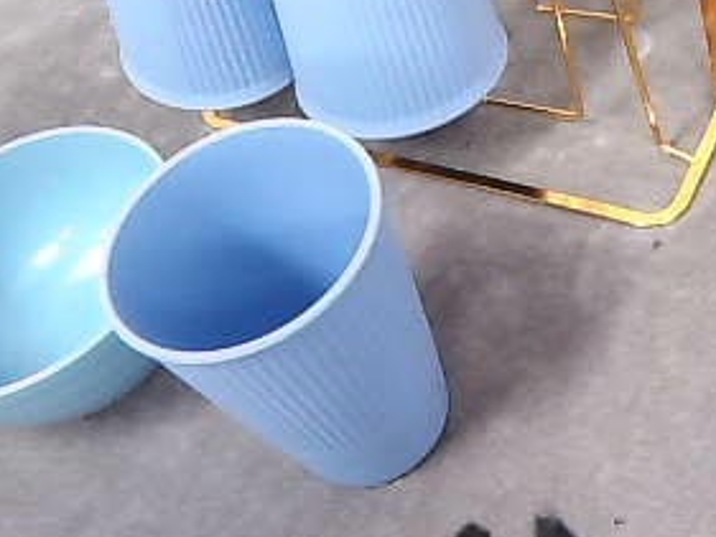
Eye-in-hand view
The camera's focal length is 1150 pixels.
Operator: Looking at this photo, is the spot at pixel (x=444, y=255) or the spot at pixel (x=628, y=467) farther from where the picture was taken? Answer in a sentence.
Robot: The spot at pixel (x=444, y=255) is further away.
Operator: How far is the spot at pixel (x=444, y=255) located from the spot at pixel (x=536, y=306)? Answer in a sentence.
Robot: My estimate is 4.6cm.
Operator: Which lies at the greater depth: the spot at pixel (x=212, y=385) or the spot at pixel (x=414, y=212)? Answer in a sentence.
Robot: I think the spot at pixel (x=414, y=212).
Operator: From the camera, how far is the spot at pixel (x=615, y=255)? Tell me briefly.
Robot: Maybe 40.4cm.
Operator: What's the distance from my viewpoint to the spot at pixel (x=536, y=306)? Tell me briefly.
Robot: Around 40.3cm.
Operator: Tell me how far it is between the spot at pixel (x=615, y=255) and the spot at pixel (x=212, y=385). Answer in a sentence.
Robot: My estimate is 16.7cm.
